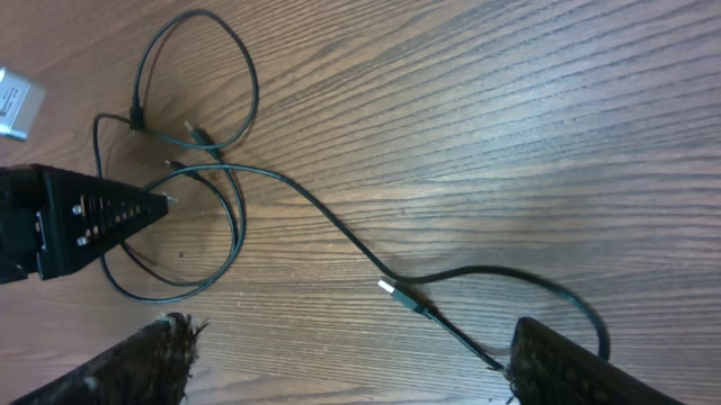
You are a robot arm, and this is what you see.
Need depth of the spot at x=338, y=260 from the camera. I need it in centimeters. The camera is 30.3 cm from the spot at x=338, y=260.
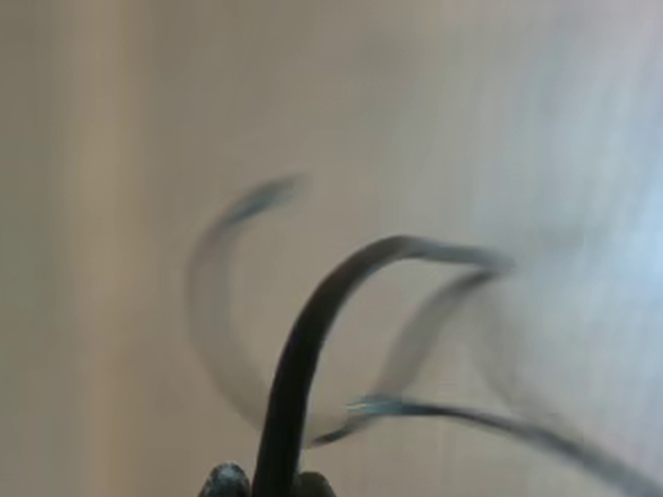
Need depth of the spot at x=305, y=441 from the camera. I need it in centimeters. The camera is 44.4 cm from the spot at x=305, y=441.
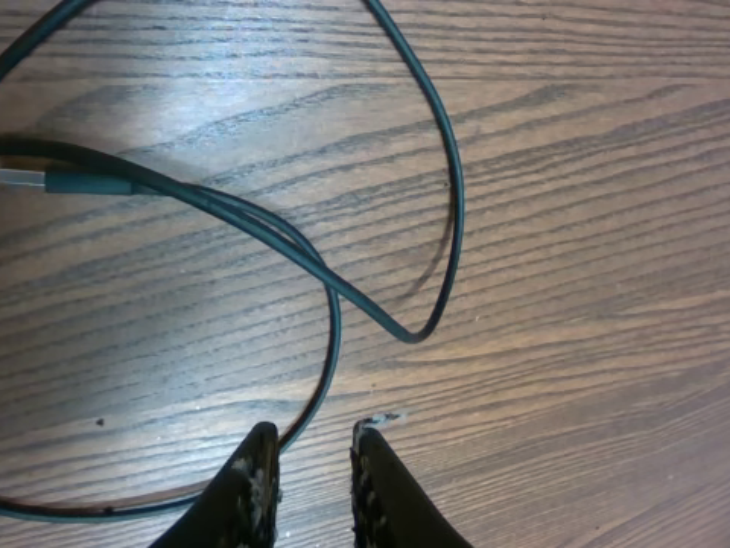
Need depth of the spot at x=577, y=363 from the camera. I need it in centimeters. The camera is 28.8 cm from the spot at x=577, y=363.
